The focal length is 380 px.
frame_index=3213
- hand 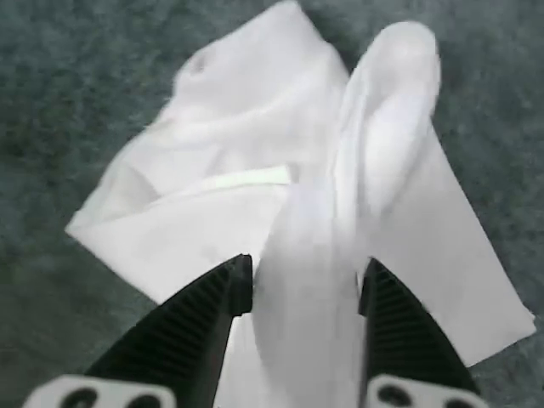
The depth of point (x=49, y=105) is 158 mm.
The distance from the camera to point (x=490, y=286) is 178 mm.
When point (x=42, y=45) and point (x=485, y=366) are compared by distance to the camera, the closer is point (x=42, y=45).
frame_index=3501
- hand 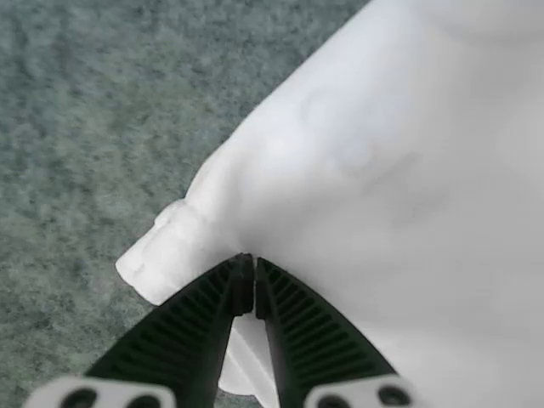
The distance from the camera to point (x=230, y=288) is 126 mm.
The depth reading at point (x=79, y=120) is 122 mm.
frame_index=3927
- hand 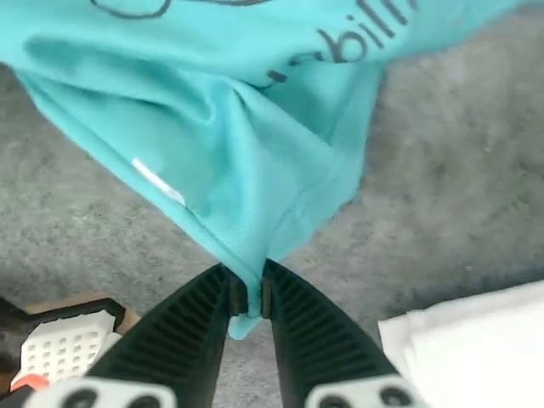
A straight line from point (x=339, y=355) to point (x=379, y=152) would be 143 mm long.
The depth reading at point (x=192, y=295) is 111 mm.
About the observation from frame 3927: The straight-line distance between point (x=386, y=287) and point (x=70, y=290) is 203 mm.
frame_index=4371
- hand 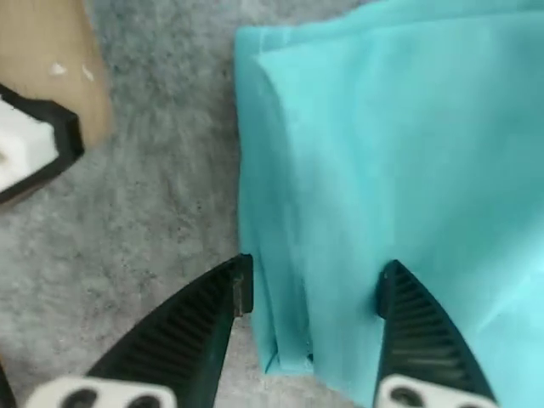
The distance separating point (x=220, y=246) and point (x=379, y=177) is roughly 56 mm.
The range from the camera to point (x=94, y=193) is 119 mm.
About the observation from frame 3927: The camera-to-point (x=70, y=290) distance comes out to 246 mm.
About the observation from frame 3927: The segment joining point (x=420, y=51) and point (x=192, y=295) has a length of 157 mm.
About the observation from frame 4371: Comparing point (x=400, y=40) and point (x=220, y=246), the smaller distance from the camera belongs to point (x=400, y=40).
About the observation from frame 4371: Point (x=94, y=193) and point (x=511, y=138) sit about 125 mm from each other.
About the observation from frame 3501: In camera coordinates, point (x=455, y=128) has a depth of 126 mm.
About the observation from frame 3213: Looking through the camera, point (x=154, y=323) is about 94 mm away.
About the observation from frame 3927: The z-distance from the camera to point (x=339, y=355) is 89 mm.
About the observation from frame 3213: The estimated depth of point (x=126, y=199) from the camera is 164 mm.
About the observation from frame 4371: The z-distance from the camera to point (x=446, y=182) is 118 mm.
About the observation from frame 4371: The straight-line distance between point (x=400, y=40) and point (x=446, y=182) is 45 mm.
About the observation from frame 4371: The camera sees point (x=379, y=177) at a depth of 113 mm.
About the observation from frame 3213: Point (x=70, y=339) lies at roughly 188 mm from the camera.
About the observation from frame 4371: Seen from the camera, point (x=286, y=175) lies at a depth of 113 mm.
